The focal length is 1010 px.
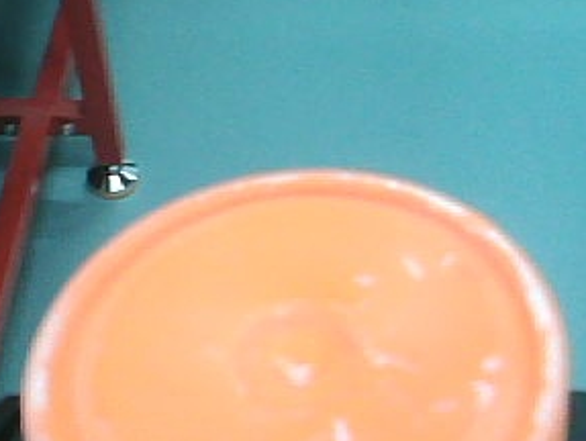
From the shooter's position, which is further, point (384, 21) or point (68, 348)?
point (384, 21)

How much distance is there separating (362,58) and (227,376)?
1678mm

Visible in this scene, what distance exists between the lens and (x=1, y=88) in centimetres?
171.7

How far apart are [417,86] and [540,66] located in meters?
0.217

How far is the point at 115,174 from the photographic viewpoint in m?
1.552

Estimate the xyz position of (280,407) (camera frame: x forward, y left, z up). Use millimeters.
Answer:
(96, 1, -18)

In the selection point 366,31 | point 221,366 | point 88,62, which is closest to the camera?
point 221,366

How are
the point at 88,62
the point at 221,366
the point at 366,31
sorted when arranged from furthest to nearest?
the point at 366,31, the point at 88,62, the point at 221,366

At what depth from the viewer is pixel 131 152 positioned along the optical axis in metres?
1.613

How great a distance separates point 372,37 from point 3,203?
70.0cm

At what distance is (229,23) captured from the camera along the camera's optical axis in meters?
1.821

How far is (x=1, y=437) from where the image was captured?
4.58 inches

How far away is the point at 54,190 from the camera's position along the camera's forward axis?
5.175 feet

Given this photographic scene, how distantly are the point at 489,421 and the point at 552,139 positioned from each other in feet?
5.122

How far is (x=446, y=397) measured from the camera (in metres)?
0.096

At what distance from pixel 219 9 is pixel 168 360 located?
1801 millimetres

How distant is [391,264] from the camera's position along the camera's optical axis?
0.347ft

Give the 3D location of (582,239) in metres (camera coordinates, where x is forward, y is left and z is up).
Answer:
(1.460, -0.420, -0.028)

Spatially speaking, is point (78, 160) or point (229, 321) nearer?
point (229, 321)

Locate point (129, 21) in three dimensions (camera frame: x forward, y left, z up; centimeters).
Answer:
(183.7, 29.9, 36.5)

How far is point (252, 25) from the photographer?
181.9 cm

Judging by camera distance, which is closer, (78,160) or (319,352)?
(319,352)
